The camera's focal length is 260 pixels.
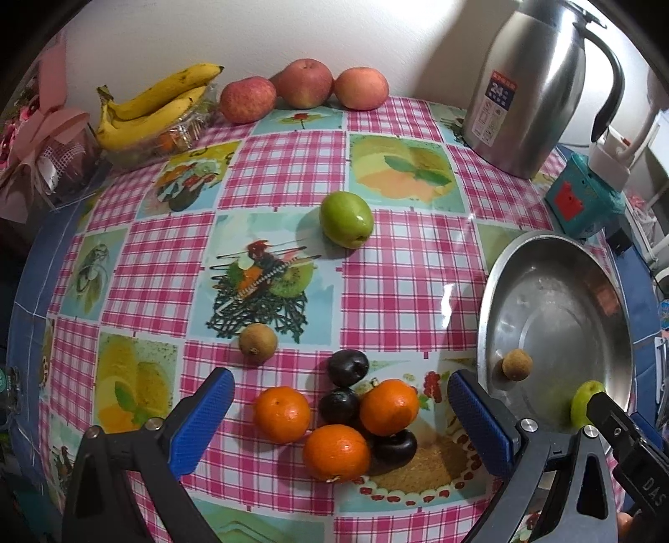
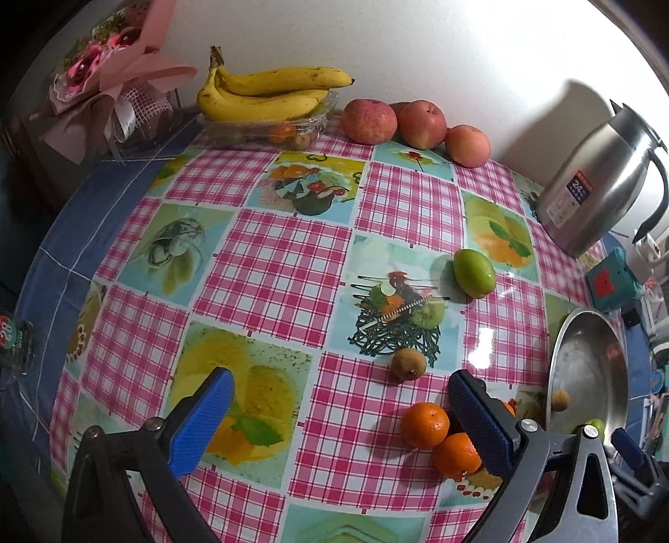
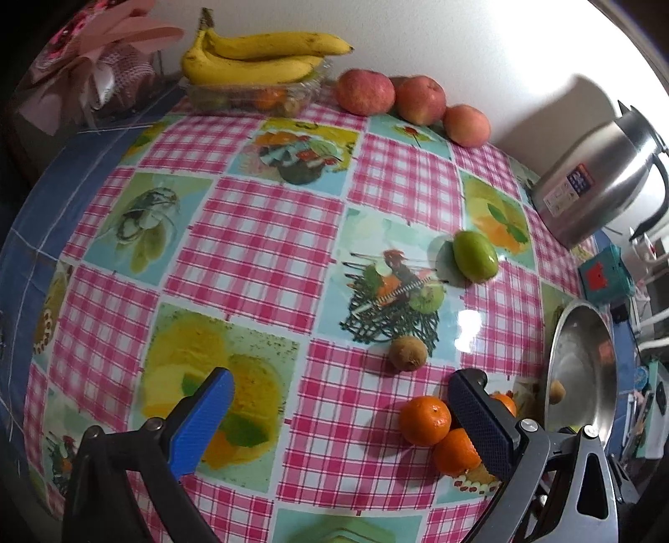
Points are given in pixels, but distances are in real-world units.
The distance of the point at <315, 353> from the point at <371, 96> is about 0.301 m.
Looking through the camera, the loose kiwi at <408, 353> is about 0.164 m away.
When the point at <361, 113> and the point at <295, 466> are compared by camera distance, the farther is the point at <361, 113>.
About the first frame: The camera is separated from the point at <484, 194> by 0.227 m.
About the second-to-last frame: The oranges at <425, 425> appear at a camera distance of 0.156 m.
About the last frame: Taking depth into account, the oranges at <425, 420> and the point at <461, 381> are 0.064 m apart.
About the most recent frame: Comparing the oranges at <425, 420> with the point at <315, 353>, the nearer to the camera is the oranges at <425, 420>.
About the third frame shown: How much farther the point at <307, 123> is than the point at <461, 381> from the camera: 0.164 m.
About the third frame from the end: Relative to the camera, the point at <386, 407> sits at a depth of 0.132 m.
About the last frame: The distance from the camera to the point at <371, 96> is 0.247 m.
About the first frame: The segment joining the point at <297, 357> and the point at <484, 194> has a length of 0.244 m.
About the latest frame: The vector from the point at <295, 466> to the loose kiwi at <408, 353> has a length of 0.110 m.
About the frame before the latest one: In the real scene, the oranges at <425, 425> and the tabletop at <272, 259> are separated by 0.191 m, point to point.
